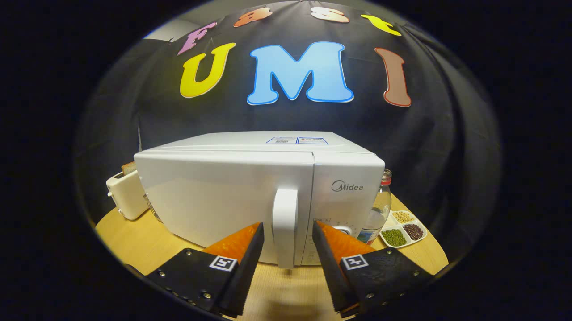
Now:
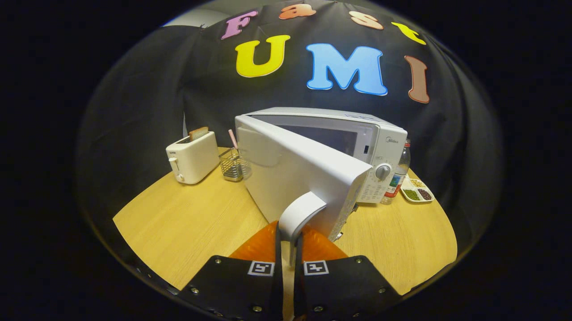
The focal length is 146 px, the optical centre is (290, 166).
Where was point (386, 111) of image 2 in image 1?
[354, 123]
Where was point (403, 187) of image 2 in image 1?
[383, 229]
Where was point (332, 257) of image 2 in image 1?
on the gripper
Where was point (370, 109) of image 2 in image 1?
[332, 122]
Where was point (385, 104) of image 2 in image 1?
[354, 112]
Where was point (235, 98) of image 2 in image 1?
[179, 122]
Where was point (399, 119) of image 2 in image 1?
[373, 132]
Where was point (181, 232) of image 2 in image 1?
out of view
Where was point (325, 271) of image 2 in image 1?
on the gripper
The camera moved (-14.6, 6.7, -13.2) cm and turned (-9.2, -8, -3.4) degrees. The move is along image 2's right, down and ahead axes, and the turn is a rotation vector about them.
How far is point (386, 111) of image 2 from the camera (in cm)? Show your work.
In image 1: (354, 123)
Lens distortion: too large to triangulate
Estimated depth ≈ 48.8 cm
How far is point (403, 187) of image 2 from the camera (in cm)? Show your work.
In image 1: (383, 229)
Lens distortion: too large to triangulate
Estimated depth ≈ 40.5 cm
